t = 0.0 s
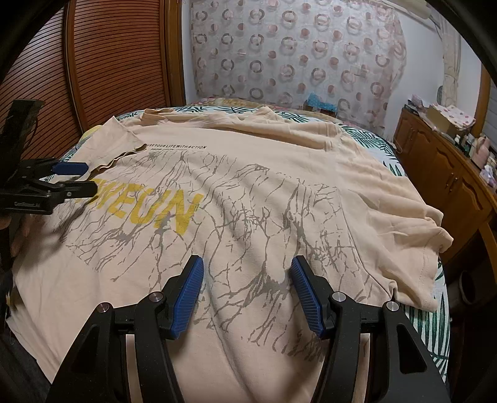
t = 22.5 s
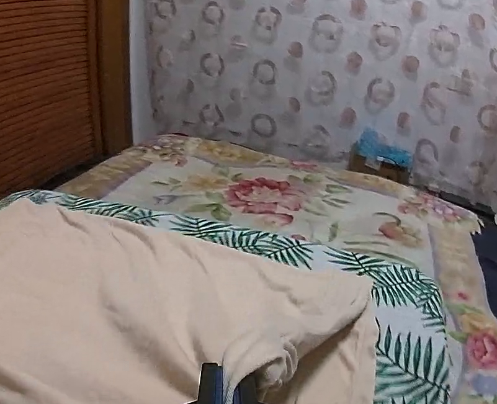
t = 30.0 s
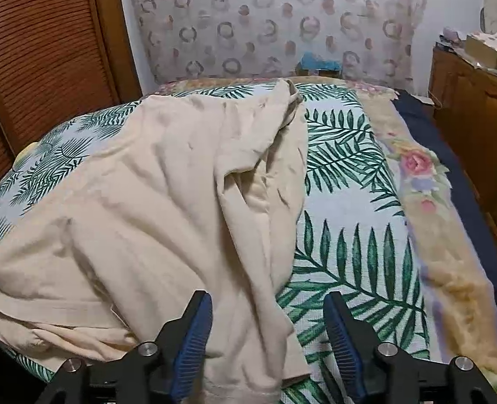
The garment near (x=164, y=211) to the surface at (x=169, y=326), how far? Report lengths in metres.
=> 0.095 metres
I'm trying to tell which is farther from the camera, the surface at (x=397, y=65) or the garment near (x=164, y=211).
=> the surface at (x=397, y=65)
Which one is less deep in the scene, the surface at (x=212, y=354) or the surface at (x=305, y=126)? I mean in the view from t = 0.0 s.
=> the surface at (x=212, y=354)
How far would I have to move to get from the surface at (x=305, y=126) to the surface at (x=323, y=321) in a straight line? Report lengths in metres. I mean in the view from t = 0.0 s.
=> 0.213 metres
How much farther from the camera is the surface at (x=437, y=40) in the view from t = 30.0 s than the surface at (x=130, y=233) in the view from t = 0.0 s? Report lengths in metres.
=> 1.206 metres
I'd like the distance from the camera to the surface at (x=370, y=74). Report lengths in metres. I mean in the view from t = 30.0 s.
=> 1.656 metres
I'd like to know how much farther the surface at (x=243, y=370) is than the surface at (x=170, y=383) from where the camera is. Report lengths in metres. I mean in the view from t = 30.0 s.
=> 0.043 metres
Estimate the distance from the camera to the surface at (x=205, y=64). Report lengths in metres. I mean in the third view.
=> 1.932 metres
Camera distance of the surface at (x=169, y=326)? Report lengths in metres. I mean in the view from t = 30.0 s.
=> 0.084 metres
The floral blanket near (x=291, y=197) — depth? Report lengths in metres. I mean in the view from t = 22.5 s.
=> 1.206 metres
